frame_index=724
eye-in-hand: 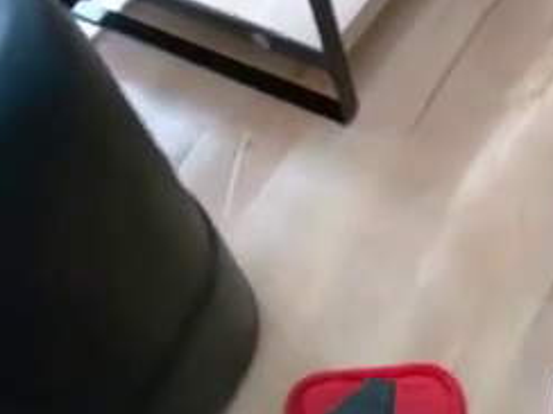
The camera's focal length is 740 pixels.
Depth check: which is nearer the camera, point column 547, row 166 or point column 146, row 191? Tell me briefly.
Point column 146, row 191, by the look of it.
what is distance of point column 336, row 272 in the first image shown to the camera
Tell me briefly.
Its depth is about 0.307 meters.
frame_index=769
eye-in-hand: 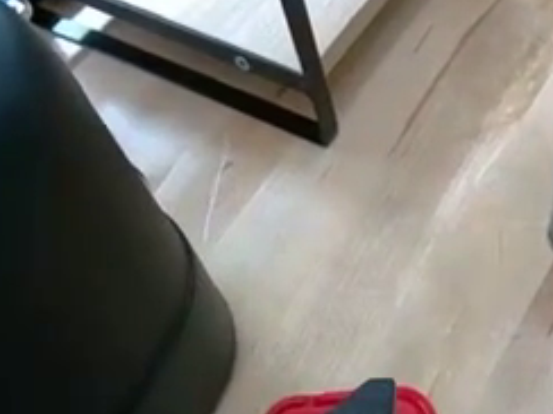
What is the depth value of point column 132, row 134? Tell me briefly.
I'd estimate 0.383 meters.
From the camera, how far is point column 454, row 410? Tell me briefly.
0.267 meters.
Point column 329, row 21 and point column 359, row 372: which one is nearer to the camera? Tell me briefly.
The closer one is point column 359, row 372.
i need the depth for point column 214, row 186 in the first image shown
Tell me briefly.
Roughly 0.348 meters from the viewpoint.
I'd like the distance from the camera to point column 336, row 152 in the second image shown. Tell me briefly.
I'd say 0.349 meters.
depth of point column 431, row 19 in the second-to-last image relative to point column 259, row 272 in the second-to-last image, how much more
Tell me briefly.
0.055 meters.
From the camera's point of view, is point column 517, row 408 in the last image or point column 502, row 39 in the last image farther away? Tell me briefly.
Point column 502, row 39 in the last image lies farther out.
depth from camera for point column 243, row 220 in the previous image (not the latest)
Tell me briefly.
0.334 meters, roughly.
